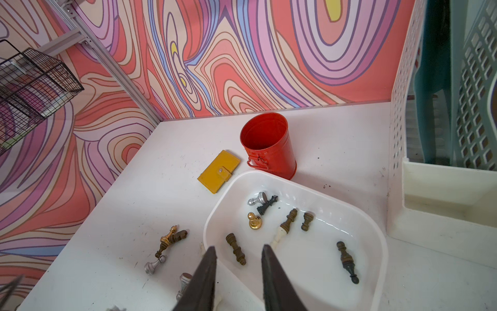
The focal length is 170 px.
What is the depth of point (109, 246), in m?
0.467
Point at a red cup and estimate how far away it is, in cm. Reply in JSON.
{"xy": [264, 137], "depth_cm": 39.9}
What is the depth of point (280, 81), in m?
0.501
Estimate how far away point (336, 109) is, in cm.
45.4
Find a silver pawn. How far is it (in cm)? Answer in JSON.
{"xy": [151, 266], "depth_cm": 36.7}
